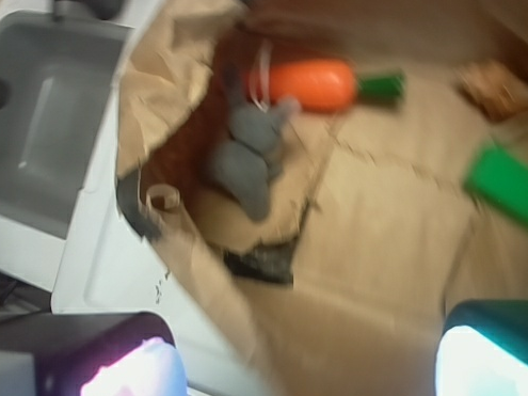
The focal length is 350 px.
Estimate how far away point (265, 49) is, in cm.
24.7
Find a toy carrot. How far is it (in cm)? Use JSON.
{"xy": [325, 84], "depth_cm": 23.0}
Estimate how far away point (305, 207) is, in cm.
24.5
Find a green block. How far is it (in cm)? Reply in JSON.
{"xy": [500, 178], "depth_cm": 22.4}
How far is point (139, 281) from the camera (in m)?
0.27
